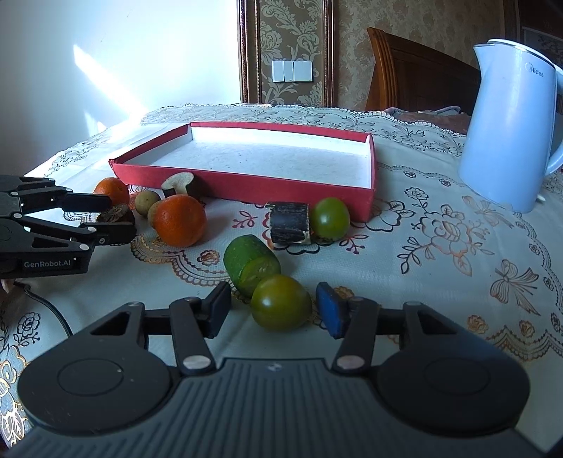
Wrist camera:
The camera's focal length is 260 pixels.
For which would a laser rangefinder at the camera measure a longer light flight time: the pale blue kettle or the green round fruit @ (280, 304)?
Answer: the pale blue kettle
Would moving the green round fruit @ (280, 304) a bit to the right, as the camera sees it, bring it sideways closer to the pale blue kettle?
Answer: yes
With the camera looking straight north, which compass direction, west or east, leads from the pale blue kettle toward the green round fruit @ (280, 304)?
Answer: west
